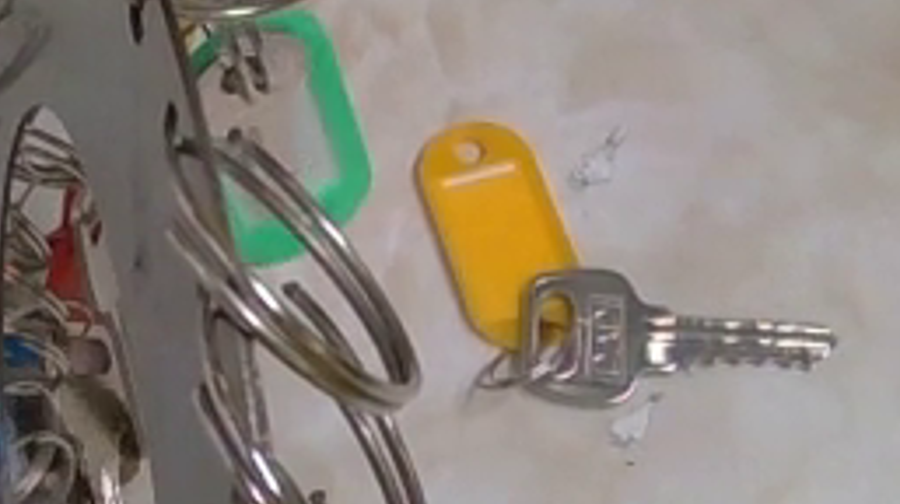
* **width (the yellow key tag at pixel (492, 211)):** 2 centimetres
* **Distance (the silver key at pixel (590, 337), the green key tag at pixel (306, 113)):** 7 centimetres
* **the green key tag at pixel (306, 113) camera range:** 27 centimetres
